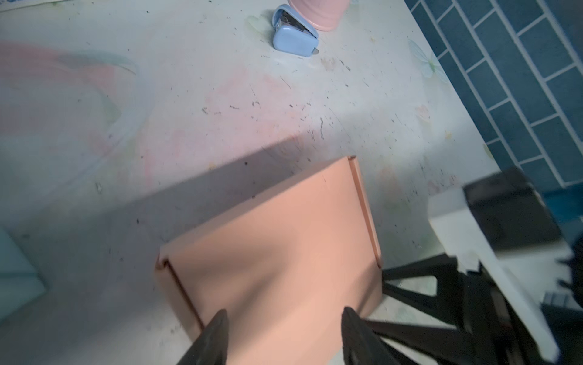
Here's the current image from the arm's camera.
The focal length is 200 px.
Q1. Are the gripper and the box at <282, 261> aligned to within 2.7 centimetres?
A1. Yep.

Q2. Compute the up-down displacement of the blue stapler at <296, 34> from the gripper's pointing axis in the gripper's own frame. Measure in centimeters.
A2. up by 14.3

Q3. Please say if the blue stapler at <296, 34> is on the left or right of the tool.
A3. right

Q4. Robot self-check: advance 2 centimetres in gripper direction; still short of the box at <282, 261>?
A4. Yep.

